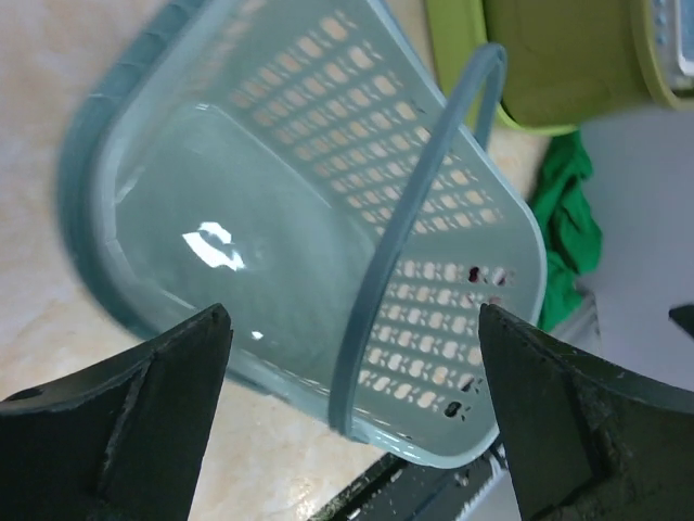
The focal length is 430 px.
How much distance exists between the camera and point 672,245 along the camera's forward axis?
65.5 centimetres

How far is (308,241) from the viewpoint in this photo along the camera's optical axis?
392mm

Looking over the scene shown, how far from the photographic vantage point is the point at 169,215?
0.32 metres

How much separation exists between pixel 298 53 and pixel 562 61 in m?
0.26

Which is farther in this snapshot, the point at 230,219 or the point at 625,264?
the point at 625,264

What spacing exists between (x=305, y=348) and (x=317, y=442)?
9.2 cm

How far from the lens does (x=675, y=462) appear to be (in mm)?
57

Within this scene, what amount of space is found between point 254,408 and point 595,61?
0.42m

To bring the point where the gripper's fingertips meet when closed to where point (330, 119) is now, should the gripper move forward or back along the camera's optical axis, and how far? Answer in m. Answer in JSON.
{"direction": "forward", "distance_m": 0.161}

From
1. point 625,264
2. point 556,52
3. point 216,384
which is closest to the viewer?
point 216,384

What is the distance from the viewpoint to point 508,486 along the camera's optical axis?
0.60 meters

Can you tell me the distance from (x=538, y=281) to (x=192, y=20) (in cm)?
28.3

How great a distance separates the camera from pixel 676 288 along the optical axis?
0.67 metres

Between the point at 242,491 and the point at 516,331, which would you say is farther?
the point at 242,491

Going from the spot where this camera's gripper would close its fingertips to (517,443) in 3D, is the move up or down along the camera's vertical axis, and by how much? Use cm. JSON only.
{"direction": "down", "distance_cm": 3.0}

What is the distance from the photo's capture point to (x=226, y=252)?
343 mm

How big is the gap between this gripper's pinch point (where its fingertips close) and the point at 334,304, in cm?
26.3

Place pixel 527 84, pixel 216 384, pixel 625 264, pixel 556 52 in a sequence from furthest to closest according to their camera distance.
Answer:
pixel 625 264 → pixel 527 84 → pixel 556 52 → pixel 216 384

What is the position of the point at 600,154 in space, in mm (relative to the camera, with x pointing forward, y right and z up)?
(690, 407, 175)

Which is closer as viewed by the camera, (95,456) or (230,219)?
(95,456)

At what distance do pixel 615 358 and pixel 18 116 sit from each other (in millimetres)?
912

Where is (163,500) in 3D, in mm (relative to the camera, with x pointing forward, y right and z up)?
(98, -44, -56)

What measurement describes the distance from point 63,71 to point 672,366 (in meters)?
0.90

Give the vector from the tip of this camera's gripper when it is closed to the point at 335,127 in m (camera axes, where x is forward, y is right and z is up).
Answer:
(0.166, -0.014, 0.119)

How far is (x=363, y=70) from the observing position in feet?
0.85

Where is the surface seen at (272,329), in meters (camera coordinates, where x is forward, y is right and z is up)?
(0.370, -0.070, -0.059)

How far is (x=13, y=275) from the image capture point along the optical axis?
0.845 ft
